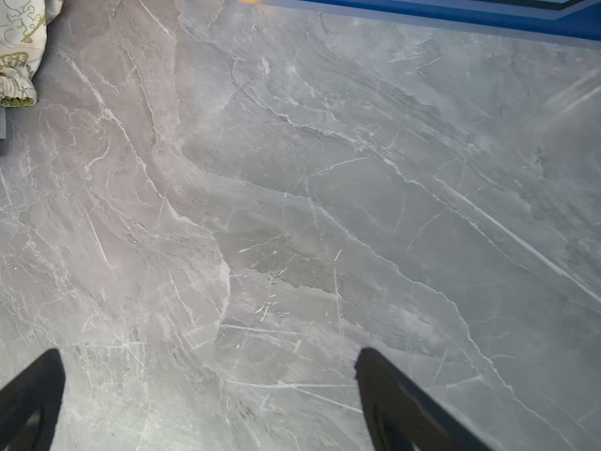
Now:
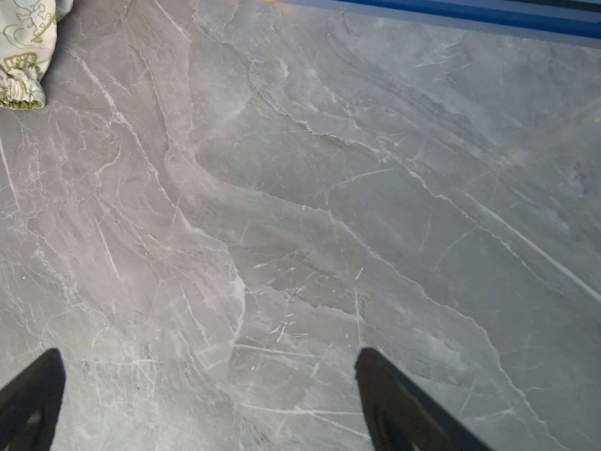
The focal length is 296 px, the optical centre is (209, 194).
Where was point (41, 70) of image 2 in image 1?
[32, 69]
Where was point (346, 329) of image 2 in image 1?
[326, 307]
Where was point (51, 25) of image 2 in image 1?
[41, 26]
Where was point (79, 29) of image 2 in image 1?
[68, 31]
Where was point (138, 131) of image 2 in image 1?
[127, 126]
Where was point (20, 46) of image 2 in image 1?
[10, 46]
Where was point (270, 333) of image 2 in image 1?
[254, 313]
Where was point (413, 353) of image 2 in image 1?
[389, 327]
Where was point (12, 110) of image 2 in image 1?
[4, 108]
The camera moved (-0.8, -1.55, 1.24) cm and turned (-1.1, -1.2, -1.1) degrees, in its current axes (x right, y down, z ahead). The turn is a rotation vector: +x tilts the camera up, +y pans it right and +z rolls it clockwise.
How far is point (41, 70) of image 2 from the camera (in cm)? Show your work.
In image 1: (32, 69)
Lens distortion: small, but non-square pixels can throw off triangulation
Depth by eye ≈ 33.9 cm
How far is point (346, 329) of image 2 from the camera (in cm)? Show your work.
In image 1: (326, 307)
Lens distortion: small, but non-square pixels can throw off triangulation
Depth by eye ≈ 24.3 cm
